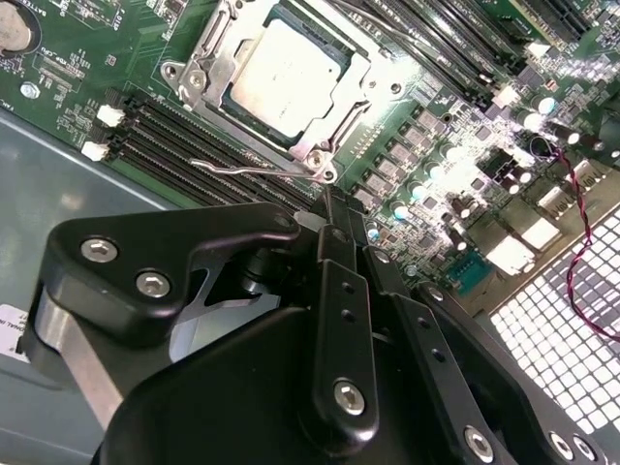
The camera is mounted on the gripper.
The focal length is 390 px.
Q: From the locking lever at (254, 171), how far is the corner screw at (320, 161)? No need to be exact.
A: 0.04 metres
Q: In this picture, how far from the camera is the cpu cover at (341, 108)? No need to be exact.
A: 0.19 metres
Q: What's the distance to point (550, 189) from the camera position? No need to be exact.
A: 0.20 metres
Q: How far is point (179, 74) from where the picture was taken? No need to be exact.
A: 0.18 metres
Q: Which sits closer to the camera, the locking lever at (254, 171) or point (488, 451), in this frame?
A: point (488, 451)
